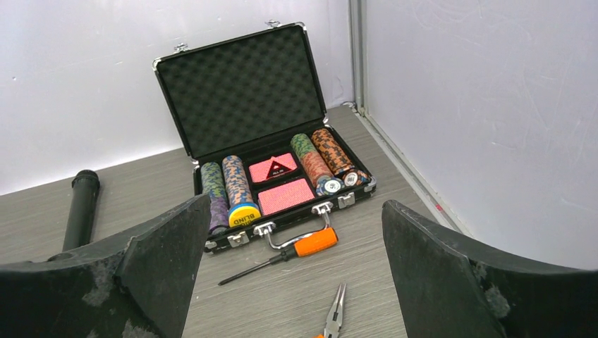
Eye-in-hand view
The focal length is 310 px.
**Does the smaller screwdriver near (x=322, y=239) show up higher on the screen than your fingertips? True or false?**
False.

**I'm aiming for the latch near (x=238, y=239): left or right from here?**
My answer: left.

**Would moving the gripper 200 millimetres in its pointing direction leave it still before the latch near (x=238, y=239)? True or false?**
False.

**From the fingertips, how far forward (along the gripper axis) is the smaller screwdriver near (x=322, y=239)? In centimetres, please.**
Roughly 12.4 centimetres.

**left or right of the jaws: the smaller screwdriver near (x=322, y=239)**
That's right.

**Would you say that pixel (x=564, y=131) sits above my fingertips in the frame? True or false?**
True.

